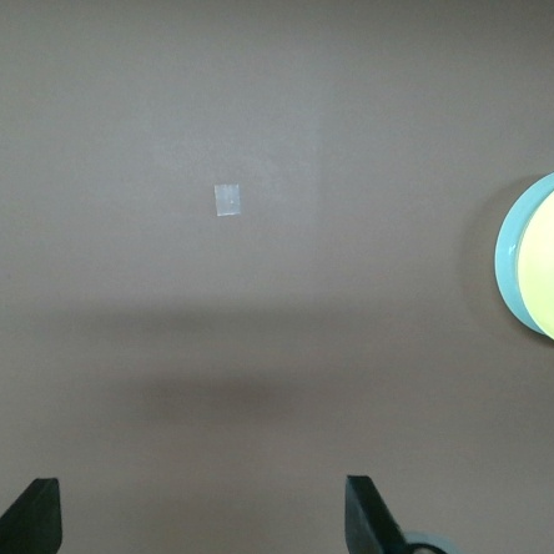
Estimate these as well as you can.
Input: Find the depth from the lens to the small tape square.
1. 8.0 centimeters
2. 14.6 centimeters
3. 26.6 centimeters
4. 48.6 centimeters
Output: 4. 48.6 centimeters
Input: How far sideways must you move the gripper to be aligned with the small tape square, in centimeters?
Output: right 0.4 centimeters
